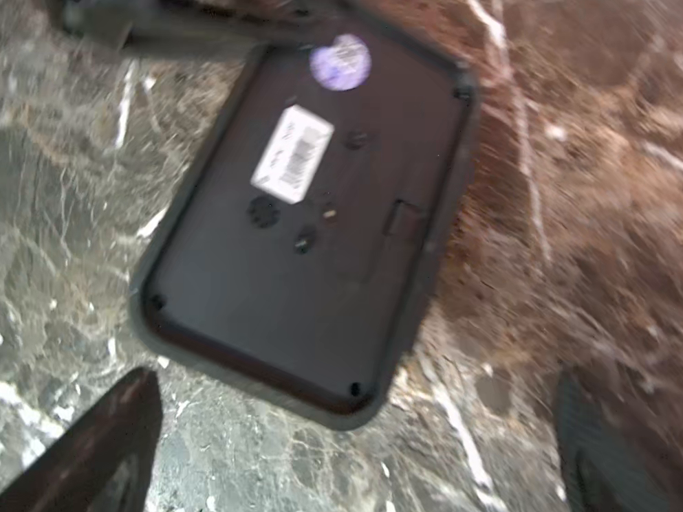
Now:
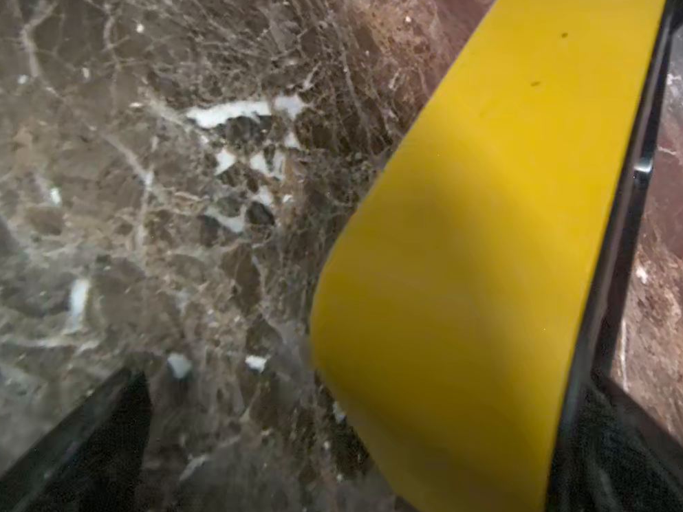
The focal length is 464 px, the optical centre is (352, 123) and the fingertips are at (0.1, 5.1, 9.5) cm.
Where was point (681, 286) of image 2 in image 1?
[625, 114]
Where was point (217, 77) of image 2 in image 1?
[147, 205]
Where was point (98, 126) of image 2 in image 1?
[100, 264]
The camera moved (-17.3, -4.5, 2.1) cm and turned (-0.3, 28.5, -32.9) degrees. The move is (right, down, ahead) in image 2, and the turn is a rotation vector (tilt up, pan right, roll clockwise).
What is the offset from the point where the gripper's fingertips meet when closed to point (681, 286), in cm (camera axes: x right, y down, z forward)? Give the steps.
In image 1: (625, 114)
Lens distortion: small
Corrected for the turn = (625, 114) rotated by (0.3, -28.5, 32.9) degrees = (347, 183)
Shift in x = 347 − 681 = -334 px
Pixels from centre = 347 − 352 = -5 px
Depth = (focal length × move right − pixels from centre × move ahead) / shift = (464 × (-17.3) − (-5) × 2.1) / (-334) = (-8027.2 − (-10.5)) / (-334) = -8016.7 / (-334) = 24.0 cm
Right of the camera ≈ 17.1 cm
Down from the camera ≈ 7.9 cm
From the fingertips = (right, down, depth) − fingertips = (17.1, 7.9, 24.0) − (0.1, 5.1, 9.5) = (17.0, 2.8, 14.5) cm
Is that point where the fingertips would close? no
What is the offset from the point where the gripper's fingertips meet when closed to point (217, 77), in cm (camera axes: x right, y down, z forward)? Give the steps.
In image 1: (147, 205)
Lens distortion: small
Corrected for the turn = (147, 205) rotated by (0.3, -28.5, 32.9) degrees = (-255, -33)
Shift in x = -255 − 217 = -472 px
Pixels from centre = -255 − 352 = -607 px
Depth = (focal length × move right − pixels from centre × move ahead) / shift = (464 × (-17.3) − (-607) × 2.1) / (-472) = (-8027.2 − (-1274.7)) / (-472) = -6752.5 / (-472) = 14.3 cm
Right of the camera = (x − centre x) × depth / focal length = (217 − 352) × 14.3 / 464 = -4.2 cm
Down from the camera = (y − centre y) × depth / focal length = (77 − 123) × 14.3 / 464 = -1.4 cm
From the fingertips = (right, down, depth) − fingertips = (-4.2, -1.4, 14.3) − (0.1, 5.1, 9.5) = (-4.3, -6.5, 4.8) cm
Is that point where the fingertips would close? no
